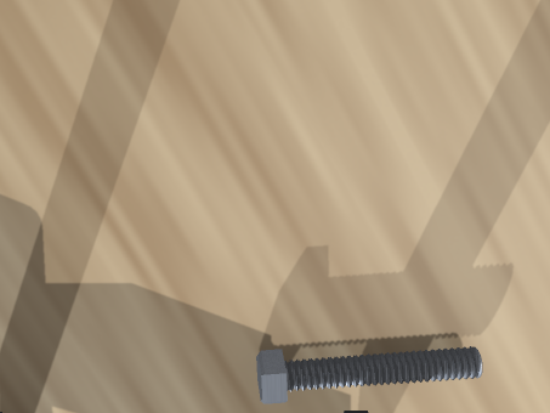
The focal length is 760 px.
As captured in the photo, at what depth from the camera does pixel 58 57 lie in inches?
5.17

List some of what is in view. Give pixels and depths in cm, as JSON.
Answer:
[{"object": "bolt", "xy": [362, 369], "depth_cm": 14.4}]

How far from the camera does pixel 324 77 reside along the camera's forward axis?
0.14m

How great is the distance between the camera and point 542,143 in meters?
0.15

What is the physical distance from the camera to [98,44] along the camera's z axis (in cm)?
13.2

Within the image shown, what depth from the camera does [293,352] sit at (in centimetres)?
14.9

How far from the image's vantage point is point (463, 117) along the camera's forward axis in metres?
0.14

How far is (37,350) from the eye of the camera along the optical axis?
5.59 inches

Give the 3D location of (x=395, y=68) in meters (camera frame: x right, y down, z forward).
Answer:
(0.021, -0.025, 0.140)

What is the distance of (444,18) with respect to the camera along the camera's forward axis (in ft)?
0.46
